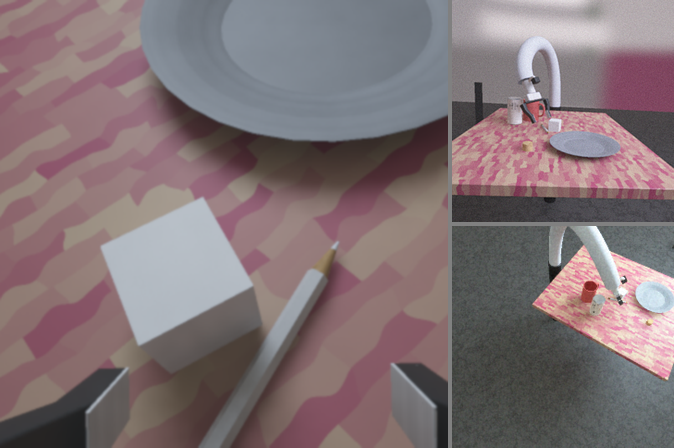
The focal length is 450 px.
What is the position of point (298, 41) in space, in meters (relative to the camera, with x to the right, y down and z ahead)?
(0.049, -0.118, 0.288)

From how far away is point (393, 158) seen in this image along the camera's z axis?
9.28 inches

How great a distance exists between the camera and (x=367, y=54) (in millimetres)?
273

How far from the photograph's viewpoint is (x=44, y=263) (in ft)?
0.77

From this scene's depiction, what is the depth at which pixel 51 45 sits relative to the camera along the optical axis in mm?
329

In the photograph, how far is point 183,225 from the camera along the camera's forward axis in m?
0.18

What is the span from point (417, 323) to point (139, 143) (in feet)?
0.59

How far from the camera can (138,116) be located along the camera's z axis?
0.28 m

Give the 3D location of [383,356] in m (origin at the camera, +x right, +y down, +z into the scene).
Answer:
(0.067, 0.056, 0.186)

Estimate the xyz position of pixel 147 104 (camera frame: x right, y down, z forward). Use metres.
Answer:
(-0.048, -0.075, 0.284)

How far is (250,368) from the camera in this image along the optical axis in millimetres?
183

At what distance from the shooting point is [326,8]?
30.1 cm

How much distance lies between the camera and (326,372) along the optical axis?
0.19 metres
